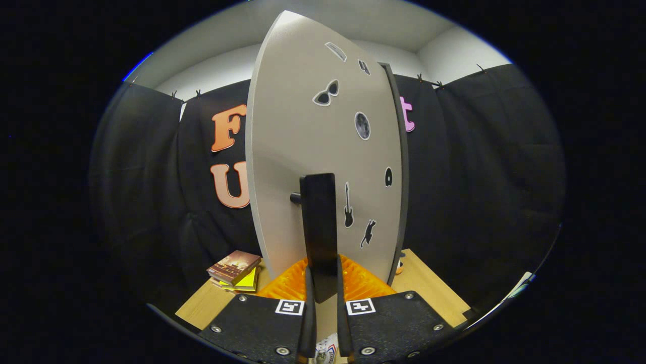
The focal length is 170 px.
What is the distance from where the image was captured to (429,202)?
2.721 ft

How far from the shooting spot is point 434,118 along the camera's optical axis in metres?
0.760

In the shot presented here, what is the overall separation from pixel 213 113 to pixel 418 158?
4.121 ft

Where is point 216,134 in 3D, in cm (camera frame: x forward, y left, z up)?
(76.0, 65.2, 36.5)

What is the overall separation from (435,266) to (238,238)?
1.358m

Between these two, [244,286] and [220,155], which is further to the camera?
[220,155]

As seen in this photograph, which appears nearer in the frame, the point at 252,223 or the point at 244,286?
the point at 244,286

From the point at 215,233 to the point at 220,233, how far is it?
4.2cm

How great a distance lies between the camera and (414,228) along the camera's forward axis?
2.791 feet

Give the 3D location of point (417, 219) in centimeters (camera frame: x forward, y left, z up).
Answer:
(84.3, -52.0, -20.2)

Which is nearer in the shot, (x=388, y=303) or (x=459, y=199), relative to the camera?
(x=388, y=303)

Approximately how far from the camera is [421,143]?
2.571 ft

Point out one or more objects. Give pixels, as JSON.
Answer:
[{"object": "dark vertical handle", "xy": [318, 223]}, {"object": "wooden tabletop", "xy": [202, 304]}, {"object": "shoe cabinet door", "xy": [303, 142]}]

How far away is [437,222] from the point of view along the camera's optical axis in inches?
33.25

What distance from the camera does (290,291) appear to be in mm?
85

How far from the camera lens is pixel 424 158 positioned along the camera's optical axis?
79.6cm

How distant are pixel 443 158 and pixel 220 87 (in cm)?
152.7

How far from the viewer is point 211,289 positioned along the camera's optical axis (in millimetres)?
459
